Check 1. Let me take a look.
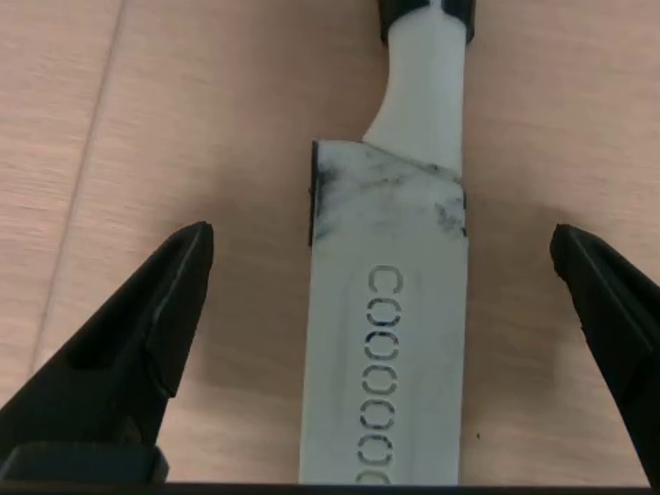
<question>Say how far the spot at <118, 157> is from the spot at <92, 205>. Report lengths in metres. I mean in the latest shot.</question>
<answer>0.018 meters</answer>
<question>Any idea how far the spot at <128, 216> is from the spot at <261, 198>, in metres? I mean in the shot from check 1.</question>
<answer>0.044 meters</answer>
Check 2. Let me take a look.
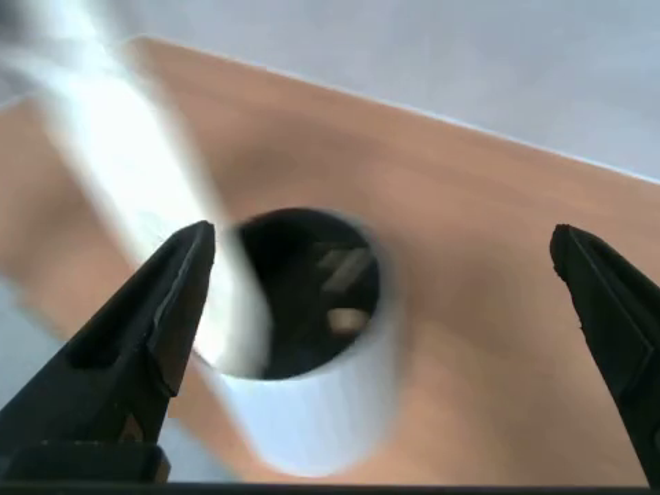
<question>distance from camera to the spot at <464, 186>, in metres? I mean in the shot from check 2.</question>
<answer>0.691 meters</answer>
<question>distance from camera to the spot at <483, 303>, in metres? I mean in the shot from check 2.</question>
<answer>0.545 meters</answer>
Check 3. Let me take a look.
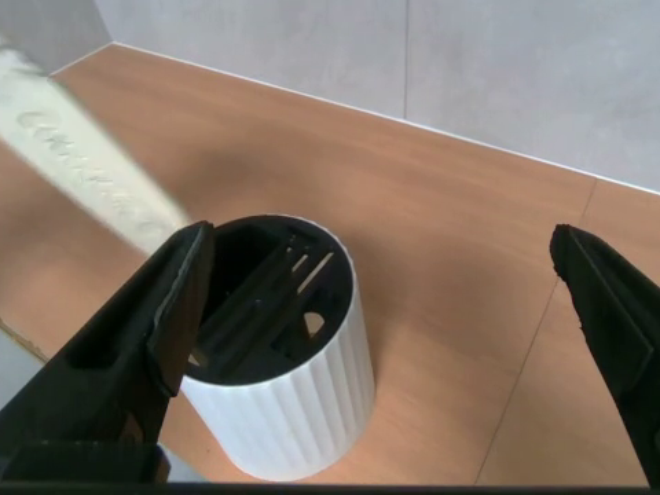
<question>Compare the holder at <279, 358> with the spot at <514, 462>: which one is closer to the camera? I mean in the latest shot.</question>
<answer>the holder at <279, 358></answer>
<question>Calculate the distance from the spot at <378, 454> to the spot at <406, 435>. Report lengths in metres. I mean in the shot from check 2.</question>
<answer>0.034 meters</answer>
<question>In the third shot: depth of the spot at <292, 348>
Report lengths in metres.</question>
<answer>0.309 meters</answer>
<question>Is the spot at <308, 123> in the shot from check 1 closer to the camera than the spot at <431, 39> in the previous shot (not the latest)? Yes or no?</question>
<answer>yes</answer>
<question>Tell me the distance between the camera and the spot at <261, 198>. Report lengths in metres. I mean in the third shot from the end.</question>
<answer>0.148 meters</answer>
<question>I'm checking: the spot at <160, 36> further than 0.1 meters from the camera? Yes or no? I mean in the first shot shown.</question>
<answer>yes</answer>
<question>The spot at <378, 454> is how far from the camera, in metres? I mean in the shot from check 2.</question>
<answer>0.449 meters</answer>
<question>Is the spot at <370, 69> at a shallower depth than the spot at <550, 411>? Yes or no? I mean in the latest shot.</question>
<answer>no</answer>
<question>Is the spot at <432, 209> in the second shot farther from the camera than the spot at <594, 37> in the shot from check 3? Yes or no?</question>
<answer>yes</answer>
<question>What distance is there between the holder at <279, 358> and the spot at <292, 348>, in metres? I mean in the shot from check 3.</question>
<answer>0.012 meters</answer>
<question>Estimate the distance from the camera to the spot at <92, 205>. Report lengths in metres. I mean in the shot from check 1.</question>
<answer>0.149 meters</answer>
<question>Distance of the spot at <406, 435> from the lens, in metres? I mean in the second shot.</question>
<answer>0.456 meters</answer>
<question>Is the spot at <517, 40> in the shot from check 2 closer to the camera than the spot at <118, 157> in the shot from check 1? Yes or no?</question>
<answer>no</answer>
